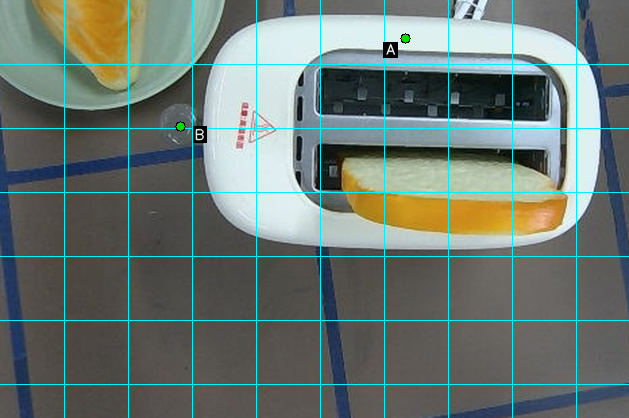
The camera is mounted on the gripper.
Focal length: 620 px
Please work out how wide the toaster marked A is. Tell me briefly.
roughly 12.8 cm

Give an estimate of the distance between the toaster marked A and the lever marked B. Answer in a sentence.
It's about 13.6 cm.

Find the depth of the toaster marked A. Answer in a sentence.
That's 34.3 cm.

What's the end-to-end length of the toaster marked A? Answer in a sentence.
It's 21.8 cm long.

